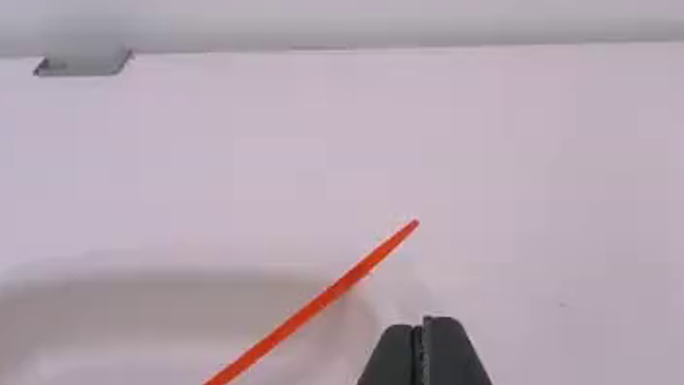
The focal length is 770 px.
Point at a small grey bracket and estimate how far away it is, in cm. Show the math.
Location: (72, 65)
Endpoints: (35, 69), (126, 61)
Apparent size = √((126 − 35)² + (69 − 61)²) = 91 px
Actual size ≈ 6.9 cm
Distance from the camera = focal length × actual size / apparent size = 770 × 6.9 / 91 = 58.4 cm
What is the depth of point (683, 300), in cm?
36.0
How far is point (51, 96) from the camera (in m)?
0.527
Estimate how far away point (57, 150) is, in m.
0.471
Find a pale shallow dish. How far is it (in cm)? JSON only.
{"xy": [37, 372], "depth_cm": 32.4}
